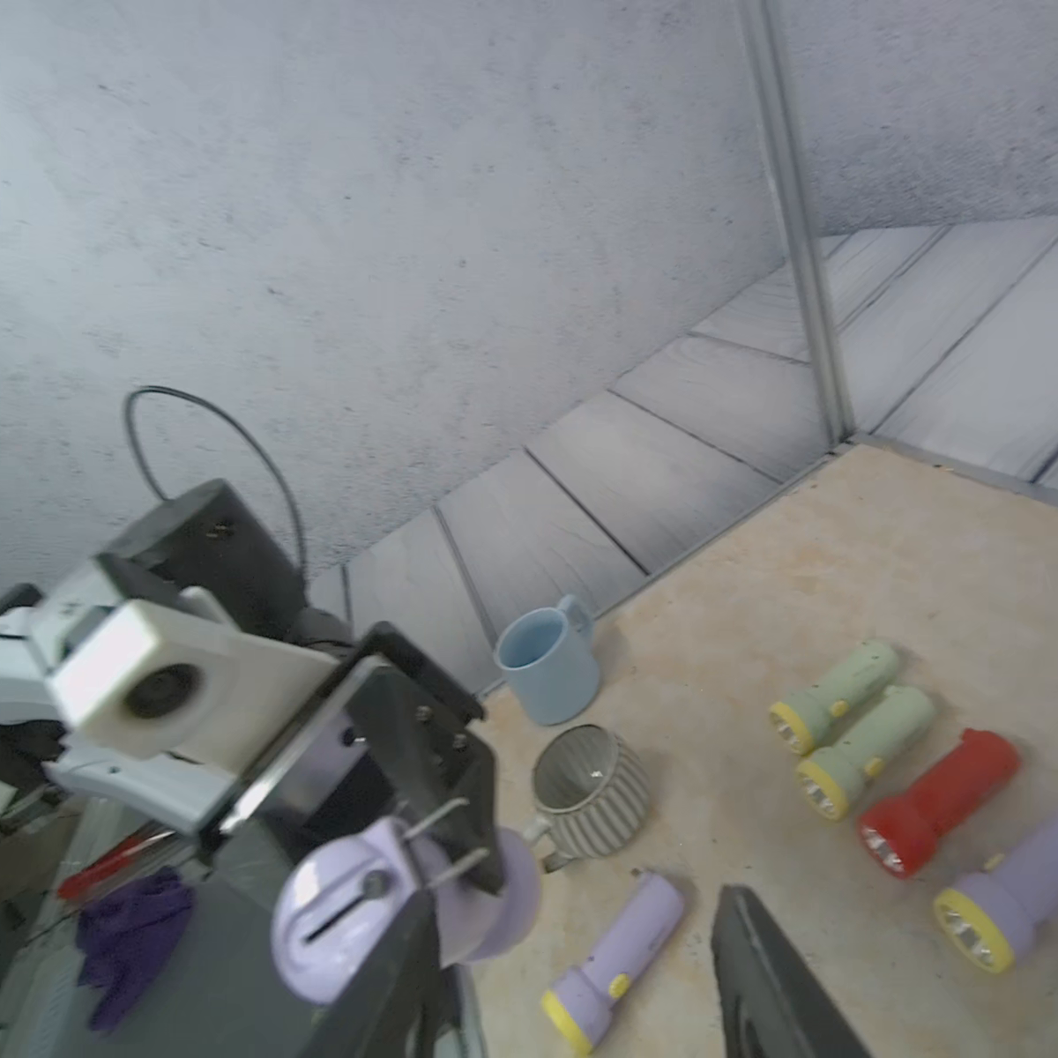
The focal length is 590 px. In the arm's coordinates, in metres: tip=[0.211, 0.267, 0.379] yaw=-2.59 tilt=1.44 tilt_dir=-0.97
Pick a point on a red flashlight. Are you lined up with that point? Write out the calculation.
Red flashlight: at (902, 828)
Spot straight below the gripper: below the picture
Offset right in the picture ≈ 0.089 m
Offset up in the picture ≈ 0.189 m
Picture right, in the arm's axes = (cos(yaw), sin(yaw)) = (cos(-2.59), sin(-2.59)) = (-0.852, -0.524)
Picture up, in the arm's axes = (-sin(yaw), cos(yaw)) = (0.524, -0.852)
Move = offset right × picture right + offset up × picture up = 0.089 × (-0.852, -0.524) + 0.189 × (0.524, -0.852) = (0.023, -0.208) m
New position = tip + move = (0.211, 0.267) + (0.023, -0.208) = (0.234, 0.059) m
Length of the move = √(0.023² + (-0.208)²) = 0.209 m
Lined up (within 0.02 m)? 0.209 ≥ 0.02, so no
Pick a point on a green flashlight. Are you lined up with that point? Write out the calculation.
Green flashlight: at (843, 765)
Spot straight below the gripper: below the picture
Offset right in the picture ≈ 0.068 m
Offset up in the picture ≈ 0.240 m
Picture right, in the arm's axes = (cos(yaw), sin(yaw)) = (cos(-2.59), sin(-2.59)) = (-0.852, -0.524)
Picture up, in the arm's axes = (-sin(yaw), cos(yaw)) = (0.524, -0.852)
Move = offset right × picture right + offset up × picture up = 0.068 × (-0.852, -0.524) + 0.240 × (0.524, -0.852) = (0.068, -0.240) m
New position = tip + move = (0.211, 0.267) + (0.068, -0.240) = (0.279, 0.027) m
Length of the move = √(0.068² + (-0.240)²) = 0.249 m
Lined up (within 0.02 m)? 0.249 ≥ 0.02, so no
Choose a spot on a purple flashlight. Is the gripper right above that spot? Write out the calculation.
Purple flashlight: at (990, 912)
Spot straight below the gripper: below the picture
Offset right in the picture ≈ 0.115 m
Offset up in the picture ≈ 0.129 m
Picture right, in the arm's axes = (cos(yaw), sin(yaw)) = (cos(-2.59), sin(-2.59)) = (-0.852, -0.524)
Picture up, in the arm's axes = (-sin(yaw), cos(yaw)) = (0.524, -0.852)
Move = offset right × picture right + offset up × picture up = 0.115 × (-0.852, -0.524) + 0.129 × (0.524, -0.852) = (-0.030, -0.170) m
New position = tip + move = (0.211, 0.267) + (-0.030, -0.170) = (0.181, 0.097) m
Length of the move = √((-0.030)² + (-0.170)²) = 0.173 m
Lined up (within 0.02 m)? 0.173 ≥ 0.02, so no
